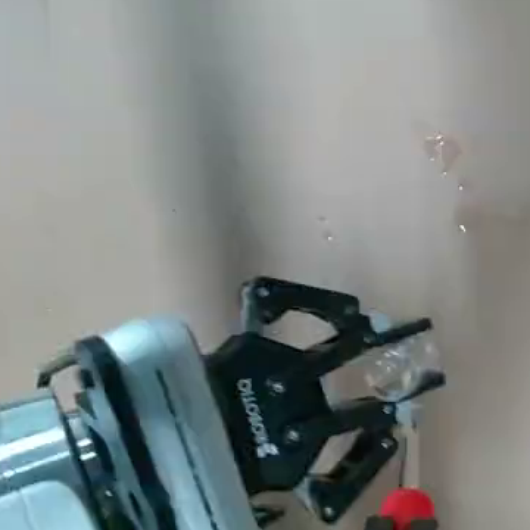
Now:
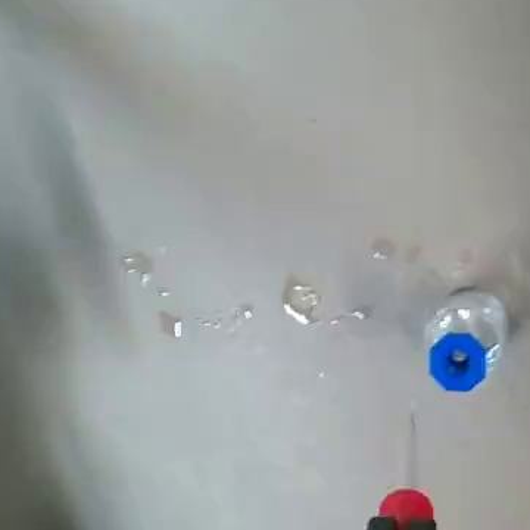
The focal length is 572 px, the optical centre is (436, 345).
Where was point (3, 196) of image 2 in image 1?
[321, 72]
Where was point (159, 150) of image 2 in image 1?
[499, 26]
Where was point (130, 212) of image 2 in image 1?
[450, 95]
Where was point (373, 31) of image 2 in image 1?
out of view
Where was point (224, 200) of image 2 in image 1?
out of view
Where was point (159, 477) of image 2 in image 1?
hidden
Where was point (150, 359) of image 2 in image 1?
[437, 257]
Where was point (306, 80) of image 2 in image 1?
out of view
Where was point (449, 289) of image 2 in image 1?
out of view
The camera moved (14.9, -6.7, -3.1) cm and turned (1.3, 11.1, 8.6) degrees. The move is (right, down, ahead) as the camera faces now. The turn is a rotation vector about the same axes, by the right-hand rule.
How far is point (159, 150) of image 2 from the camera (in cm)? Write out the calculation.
Same point in image 1: (499, 26)
Lens distortion: small
With the camera's turn undone = (499, 26) rotated by (-1.3, -11.1, -8.6) degrees = (341, 44)
Disparity in x = 341 - 159 = 182 px
Pixels from centre = 341 - 436 = -95 px
Depth = (focal length * move right - pixels from centre * move ahead) / disparity = (572 * 14.9 - (-95) * (-3.1)) / 182 = (8522.8 - 294.5) / 182 = 8228.3 / 182 = 45.2 cm
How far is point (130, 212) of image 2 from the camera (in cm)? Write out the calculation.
Same point in image 1: (450, 95)
Lens distortion: small
With the camera's turn undone = (450, 95) rotated by (-1.3, -11.1, -8.6) degrees = (302, 114)
Disparity in x = 302 - 130 = 172 px
Pixels from centre = 302 - 436 = -134 px
Depth = (focal length * move right - pixels from centre * move ahead) / disparity = (572 * 14.9 - (-134) * (-3.1)) / 172 = (8522.8 - 415.4) / 172 = 8107.4 / 172 = 47.1 cm
